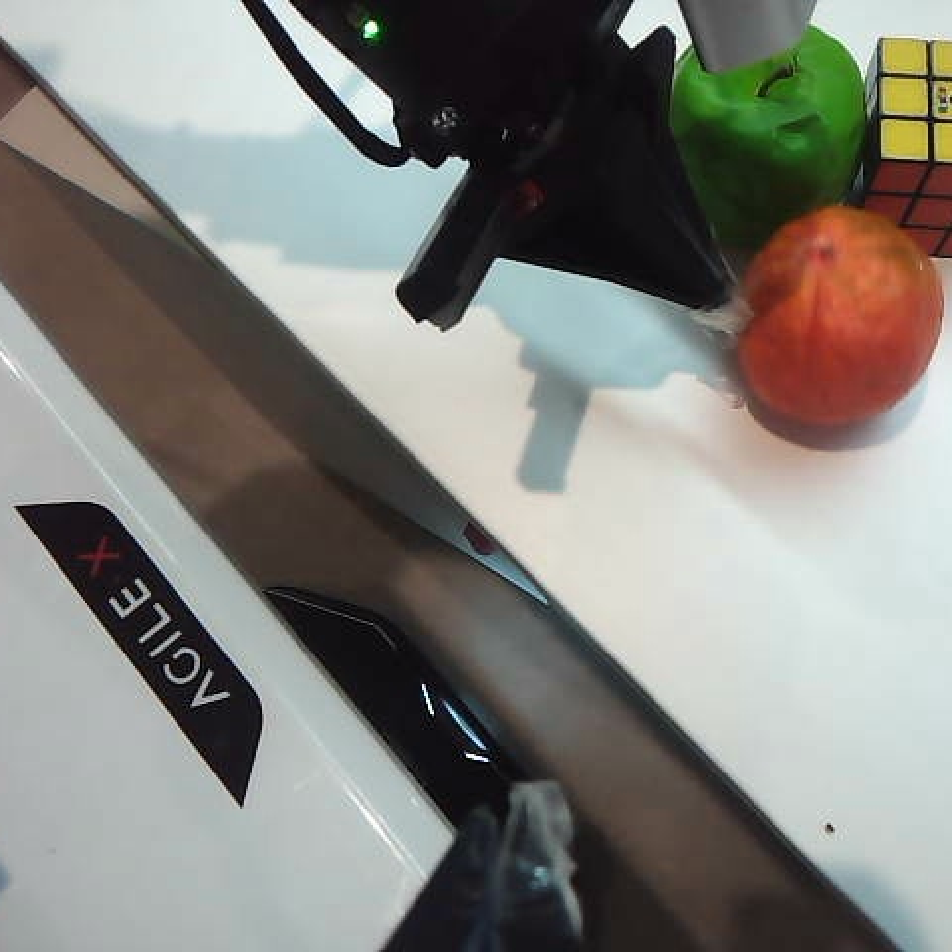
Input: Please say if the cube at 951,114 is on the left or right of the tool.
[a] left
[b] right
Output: b
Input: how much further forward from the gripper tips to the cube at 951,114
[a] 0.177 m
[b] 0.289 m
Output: b
